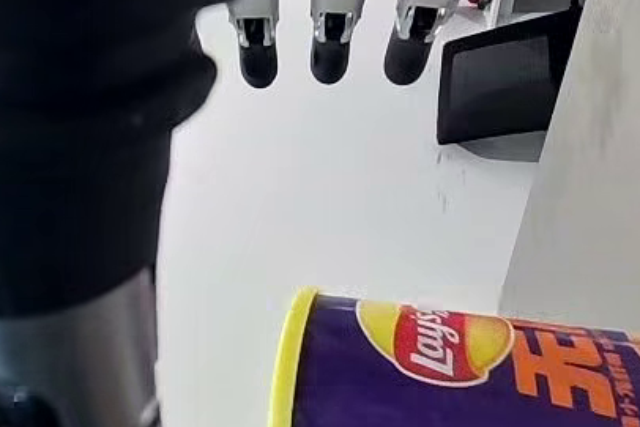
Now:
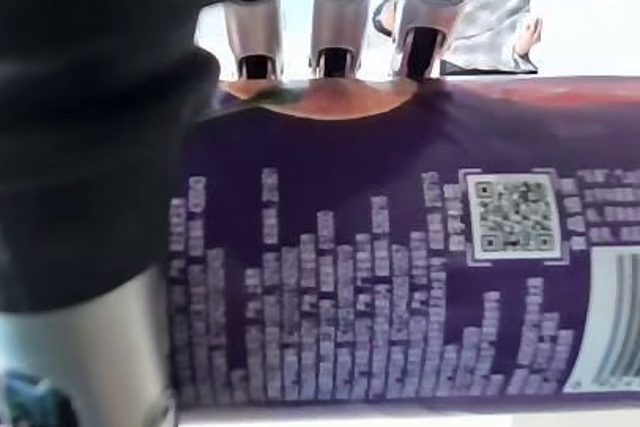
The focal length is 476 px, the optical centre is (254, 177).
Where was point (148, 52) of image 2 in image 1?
on the gripper
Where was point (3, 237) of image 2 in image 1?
on the gripper
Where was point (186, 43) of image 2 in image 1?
on the gripper
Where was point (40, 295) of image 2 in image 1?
on the gripper
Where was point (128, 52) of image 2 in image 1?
on the gripper
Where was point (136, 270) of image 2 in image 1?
on the gripper
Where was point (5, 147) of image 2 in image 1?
on the gripper
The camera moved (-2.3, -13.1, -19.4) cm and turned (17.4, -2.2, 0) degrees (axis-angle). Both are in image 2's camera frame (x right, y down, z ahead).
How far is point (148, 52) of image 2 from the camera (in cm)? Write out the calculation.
In image 1: it moves with the camera, so can't triangulate
Depth ≈ 5.3 cm
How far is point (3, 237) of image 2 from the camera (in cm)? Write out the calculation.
In image 1: it moves with the camera, so can't triangulate
Depth ≈ 5.5 cm
